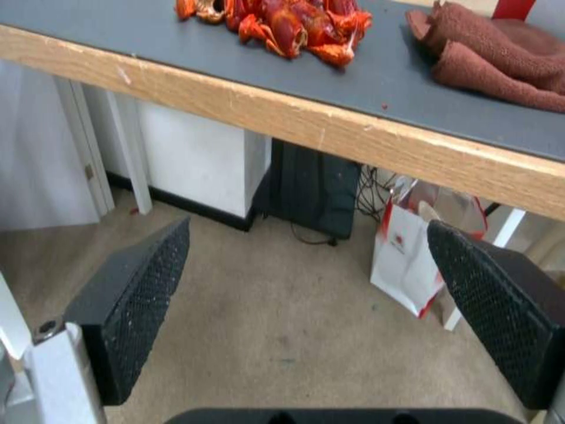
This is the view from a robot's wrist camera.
Could you figure out which of the towel at (494,59) and pixel (96,214) is farther away?
Answer: pixel (96,214)
How far would I have to move to get from the towel at (494,59) to pixel (96,214) in a straight line? Report lengths in mm. Leave out the unit.
Answer: 1359
Which is the closer of the two, pixel (303,173) or pixel (424,371)?
Answer: pixel (424,371)
